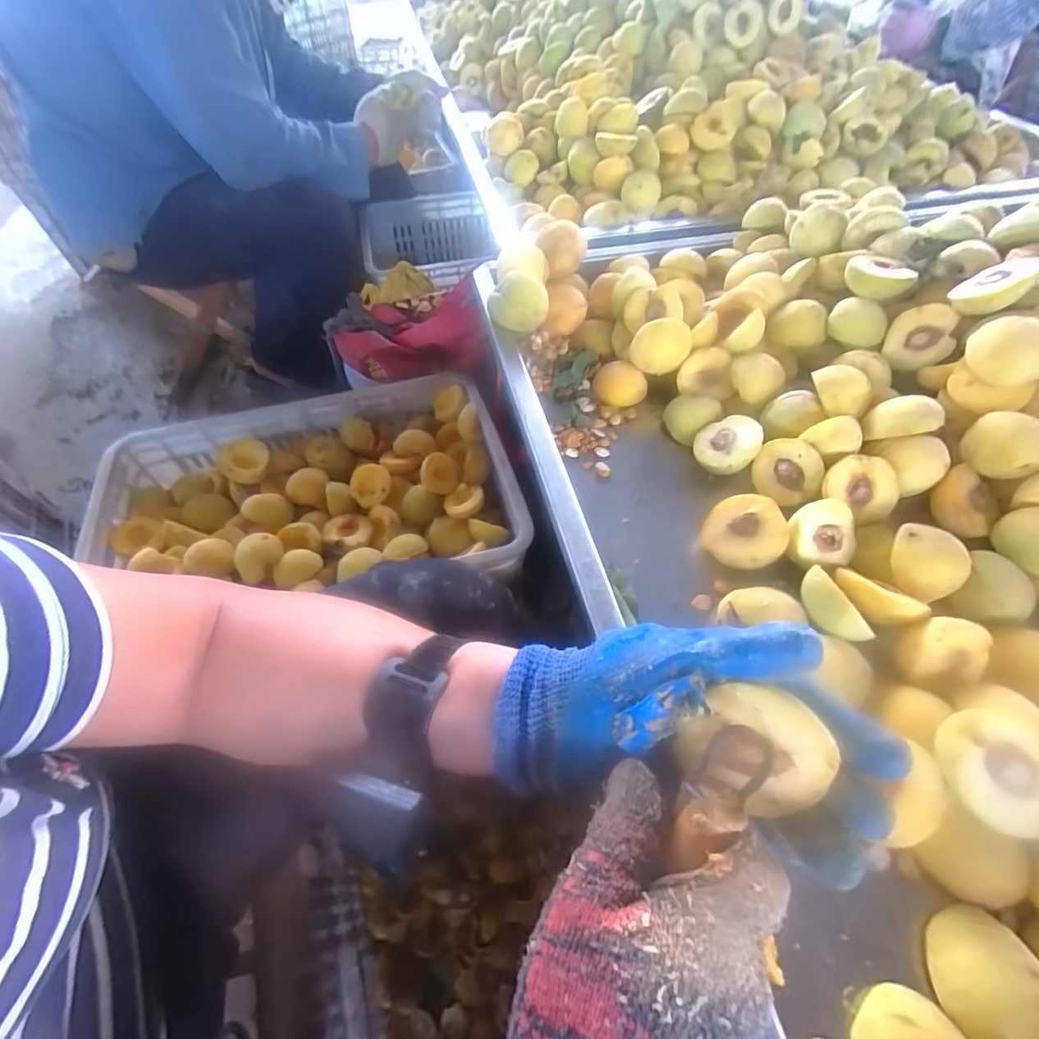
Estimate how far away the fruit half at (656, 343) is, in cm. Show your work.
Edges: (629, 347), (692, 347)
Physical size ≈ 6.6 cm
Apparent size = 692 − 629 = 63 px
Focal length ≈ 490 px
Distance = focal length × physical size ÷ apparent size = 490 × 6.6 ÷ 63 = 51.3 cm
